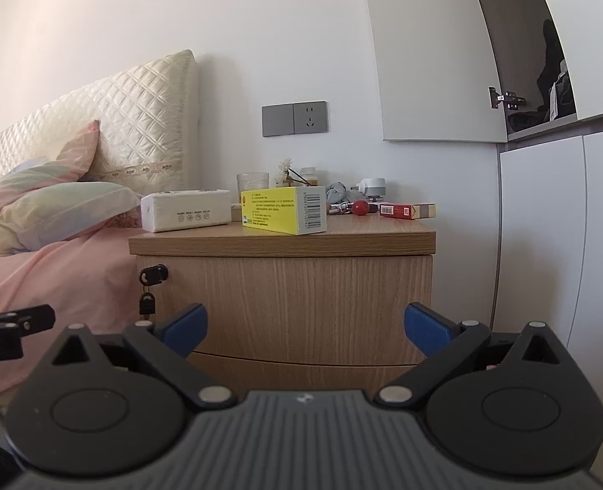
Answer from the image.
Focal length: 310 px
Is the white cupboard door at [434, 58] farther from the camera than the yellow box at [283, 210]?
Yep.

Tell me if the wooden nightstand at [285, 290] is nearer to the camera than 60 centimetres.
Yep.

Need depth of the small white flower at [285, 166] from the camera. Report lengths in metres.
0.674 metres.

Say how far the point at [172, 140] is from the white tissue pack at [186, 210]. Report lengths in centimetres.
35.3 centimetres.

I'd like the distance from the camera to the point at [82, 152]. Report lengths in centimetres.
64.8 centimetres.

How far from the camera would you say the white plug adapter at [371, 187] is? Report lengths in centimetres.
68.5 centimetres.

